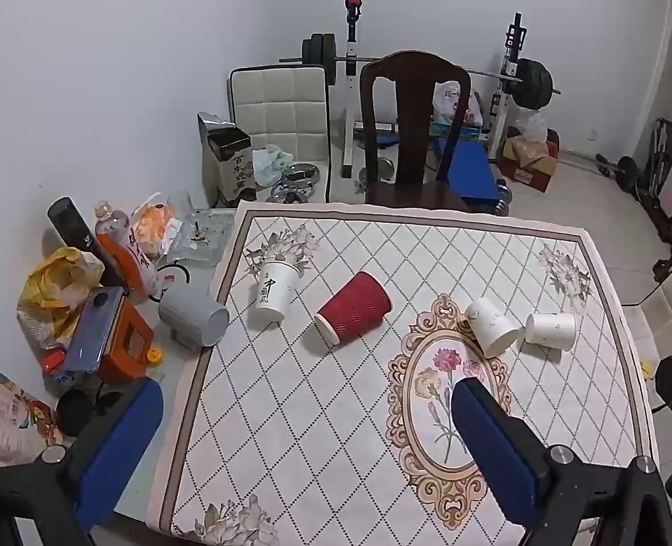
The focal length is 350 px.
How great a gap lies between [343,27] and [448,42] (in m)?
0.683

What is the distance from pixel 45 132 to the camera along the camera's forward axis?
1.393 feet

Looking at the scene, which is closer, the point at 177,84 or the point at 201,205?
the point at 177,84

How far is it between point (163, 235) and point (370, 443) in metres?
0.596

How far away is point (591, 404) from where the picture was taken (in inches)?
19.29

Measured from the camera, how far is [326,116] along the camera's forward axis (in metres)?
1.340

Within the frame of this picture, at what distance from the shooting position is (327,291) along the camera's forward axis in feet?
2.149

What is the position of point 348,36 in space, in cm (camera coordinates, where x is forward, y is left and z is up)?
(168.8, -10.5, 135.7)

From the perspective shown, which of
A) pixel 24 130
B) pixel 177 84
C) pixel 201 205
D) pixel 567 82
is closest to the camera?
pixel 24 130

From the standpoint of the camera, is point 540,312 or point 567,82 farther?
point 567,82

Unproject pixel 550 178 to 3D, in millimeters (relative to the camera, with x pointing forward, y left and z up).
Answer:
(1972, -1450, 622)

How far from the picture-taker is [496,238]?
2.456 ft

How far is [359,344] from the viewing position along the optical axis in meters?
0.586

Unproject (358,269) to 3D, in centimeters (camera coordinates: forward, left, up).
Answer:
(68.9, -4.4, 0.7)

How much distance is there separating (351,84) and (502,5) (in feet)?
3.911

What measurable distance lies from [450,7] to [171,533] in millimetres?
2596

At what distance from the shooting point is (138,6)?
578 mm

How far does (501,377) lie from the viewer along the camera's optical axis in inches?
21.22

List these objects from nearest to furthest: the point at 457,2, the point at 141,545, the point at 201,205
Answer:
the point at 141,545, the point at 201,205, the point at 457,2

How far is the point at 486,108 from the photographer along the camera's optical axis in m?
2.145

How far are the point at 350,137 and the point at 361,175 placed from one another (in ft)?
1.163

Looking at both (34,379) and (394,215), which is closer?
(34,379)

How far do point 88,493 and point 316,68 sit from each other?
144.4 cm
